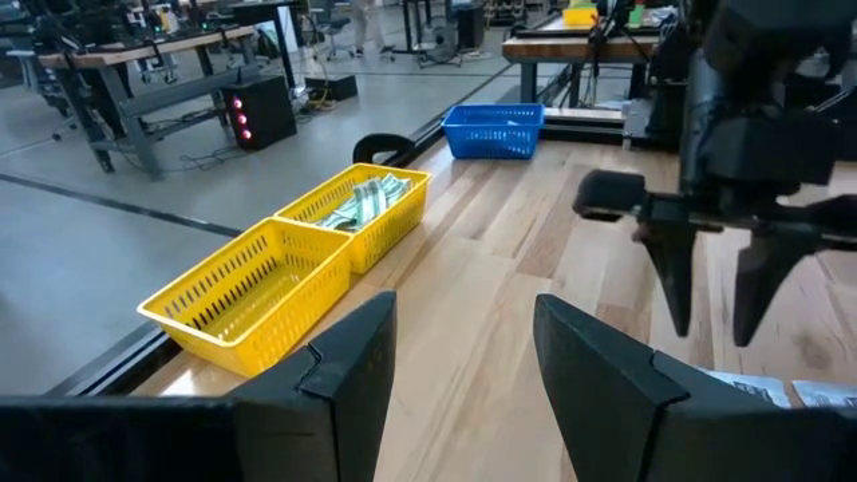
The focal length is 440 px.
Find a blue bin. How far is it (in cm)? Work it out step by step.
Pixel: (492, 129)
Edge pixels: (445, 131), (538, 131)
Size in the image = 538 - 445 = 93 px
Actual size ~ 14.2 cm
Depth = focal length * actual size / size in the image = 440 * 14.2 / 93 = 67.2 cm
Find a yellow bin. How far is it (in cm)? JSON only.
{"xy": [245, 303], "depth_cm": 42.2}
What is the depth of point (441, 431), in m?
0.291
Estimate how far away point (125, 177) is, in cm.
321.6
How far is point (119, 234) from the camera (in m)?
2.429
